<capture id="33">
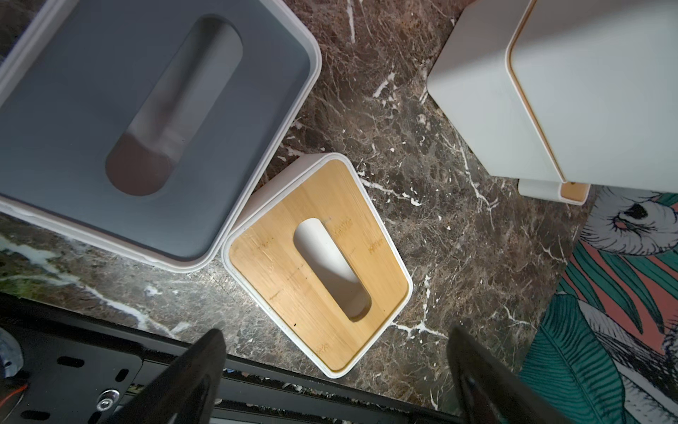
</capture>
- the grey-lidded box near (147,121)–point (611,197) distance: 103.2 centimetres.
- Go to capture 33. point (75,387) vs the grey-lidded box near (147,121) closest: The grey-lidded box near (147,121).
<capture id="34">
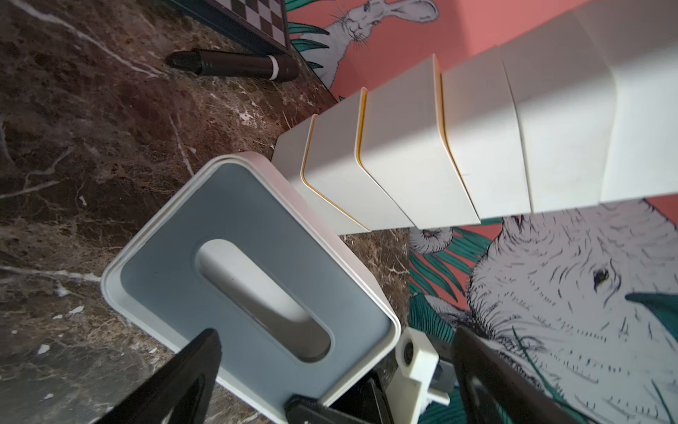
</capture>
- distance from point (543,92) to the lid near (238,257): 27.6 centimetres.
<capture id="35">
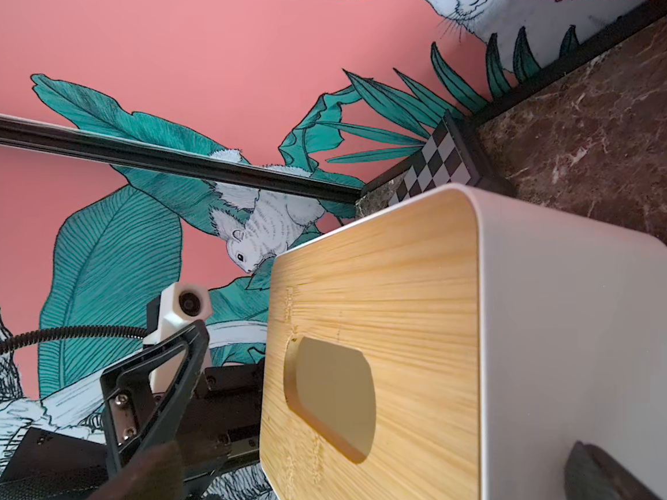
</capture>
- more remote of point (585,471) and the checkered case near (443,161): The checkered case near (443,161).
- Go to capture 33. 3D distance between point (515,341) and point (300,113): 65.0 centimetres.
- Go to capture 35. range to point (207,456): 26.4 centimetres.
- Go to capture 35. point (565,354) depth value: 9.2 centimetres.
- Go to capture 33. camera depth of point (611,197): 66.3 centimetres.
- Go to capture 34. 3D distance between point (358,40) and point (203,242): 57.0 centimetres.
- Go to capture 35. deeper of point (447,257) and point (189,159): Point (189,159).
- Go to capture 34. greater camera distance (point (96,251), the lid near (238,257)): Point (96,251).
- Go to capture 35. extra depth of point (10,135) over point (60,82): 10.3 centimetres.
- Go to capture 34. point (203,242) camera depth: 14.9 centimetres.
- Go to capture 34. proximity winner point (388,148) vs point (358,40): Point (388,148).
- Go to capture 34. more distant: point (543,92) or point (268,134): Point (268,134).
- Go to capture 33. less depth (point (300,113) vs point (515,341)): Point (300,113).
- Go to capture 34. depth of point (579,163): 23.3 centimetres.
